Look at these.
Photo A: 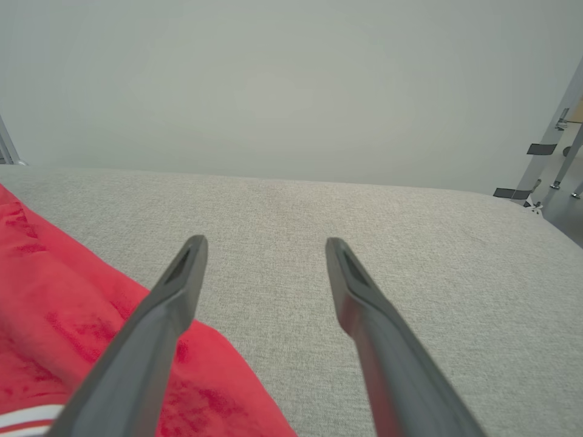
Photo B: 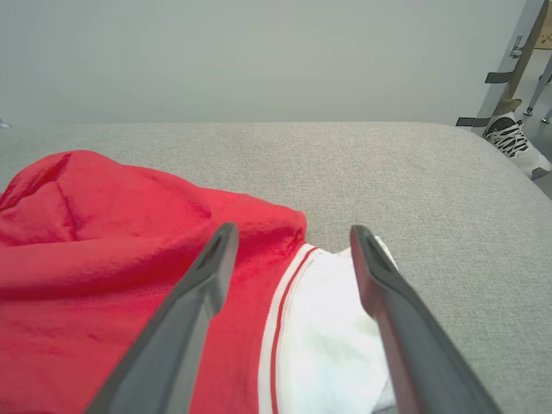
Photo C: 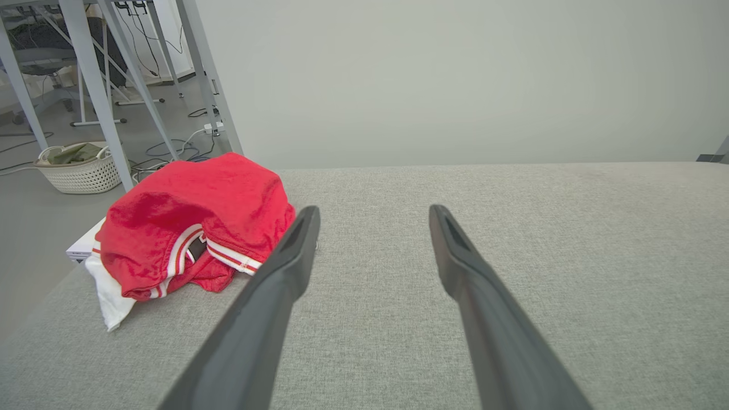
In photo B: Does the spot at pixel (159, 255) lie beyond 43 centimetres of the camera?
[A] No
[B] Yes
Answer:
[A] No
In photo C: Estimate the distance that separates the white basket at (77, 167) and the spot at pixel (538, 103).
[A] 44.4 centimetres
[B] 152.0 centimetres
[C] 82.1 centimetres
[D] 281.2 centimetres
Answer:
[B] 152.0 centimetres
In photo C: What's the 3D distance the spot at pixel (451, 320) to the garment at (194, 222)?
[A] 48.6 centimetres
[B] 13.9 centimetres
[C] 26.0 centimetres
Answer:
[C] 26.0 centimetres
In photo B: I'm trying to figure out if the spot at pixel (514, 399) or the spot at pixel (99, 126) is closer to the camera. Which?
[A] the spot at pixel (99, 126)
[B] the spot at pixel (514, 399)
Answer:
[B] the spot at pixel (514, 399)
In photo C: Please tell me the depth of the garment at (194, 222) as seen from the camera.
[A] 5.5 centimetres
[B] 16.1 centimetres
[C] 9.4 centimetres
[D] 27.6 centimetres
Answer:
[D] 27.6 centimetres
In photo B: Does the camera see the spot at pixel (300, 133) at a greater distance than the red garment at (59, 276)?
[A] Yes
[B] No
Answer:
[A] Yes
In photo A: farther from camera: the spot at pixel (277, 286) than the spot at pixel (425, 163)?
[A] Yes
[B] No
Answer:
[B] No
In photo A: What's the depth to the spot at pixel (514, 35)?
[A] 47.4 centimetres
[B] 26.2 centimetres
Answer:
[A] 47.4 centimetres
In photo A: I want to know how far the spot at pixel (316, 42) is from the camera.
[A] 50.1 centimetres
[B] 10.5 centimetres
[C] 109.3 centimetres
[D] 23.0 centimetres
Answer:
[A] 50.1 centimetres
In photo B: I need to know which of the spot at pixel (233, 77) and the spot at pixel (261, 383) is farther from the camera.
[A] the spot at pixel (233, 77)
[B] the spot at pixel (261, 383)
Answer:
[A] the spot at pixel (233, 77)
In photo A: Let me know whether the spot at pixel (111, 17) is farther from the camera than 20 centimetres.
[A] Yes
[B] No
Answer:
[A] Yes
